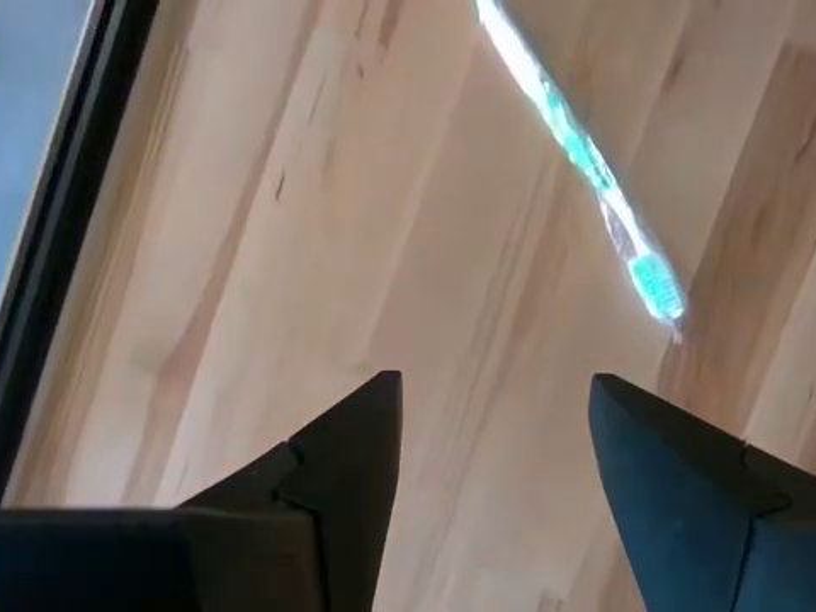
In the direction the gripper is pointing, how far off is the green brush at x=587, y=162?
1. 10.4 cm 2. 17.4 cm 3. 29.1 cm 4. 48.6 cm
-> 2
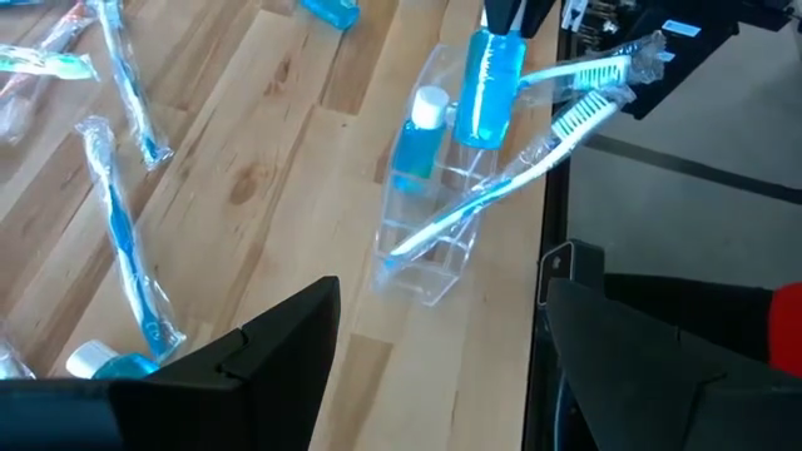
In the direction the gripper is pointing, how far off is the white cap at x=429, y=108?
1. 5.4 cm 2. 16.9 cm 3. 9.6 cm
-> 2
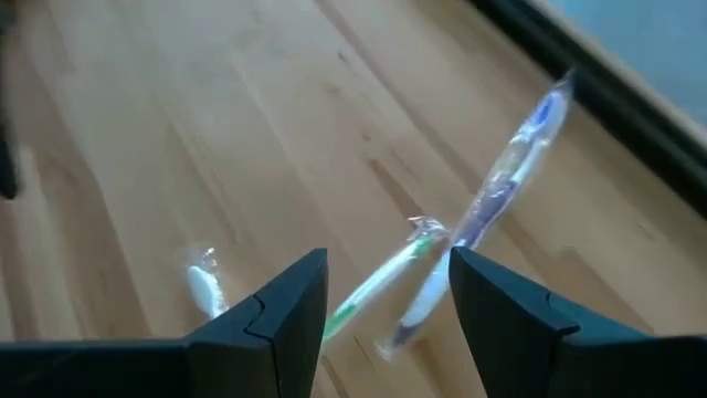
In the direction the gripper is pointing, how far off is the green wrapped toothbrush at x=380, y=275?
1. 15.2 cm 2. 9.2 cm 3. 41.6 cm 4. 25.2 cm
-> 2
